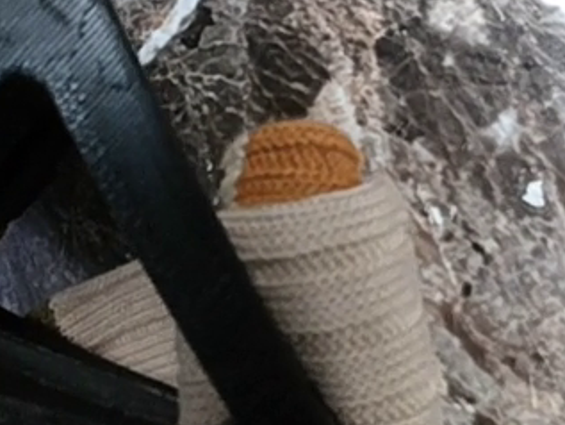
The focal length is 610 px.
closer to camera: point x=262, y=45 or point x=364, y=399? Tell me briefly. That would be point x=364, y=399.
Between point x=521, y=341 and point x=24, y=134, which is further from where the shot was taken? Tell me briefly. Point x=521, y=341 is the farther one.
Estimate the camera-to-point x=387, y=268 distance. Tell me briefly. Estimated at 7.5 cm.
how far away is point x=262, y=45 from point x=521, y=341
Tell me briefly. ~6.7 cm
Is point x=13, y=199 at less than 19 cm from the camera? yes
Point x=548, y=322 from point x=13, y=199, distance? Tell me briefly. That's roughly 8.3 cm.
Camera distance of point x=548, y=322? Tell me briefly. Depth: 8.8 cm.
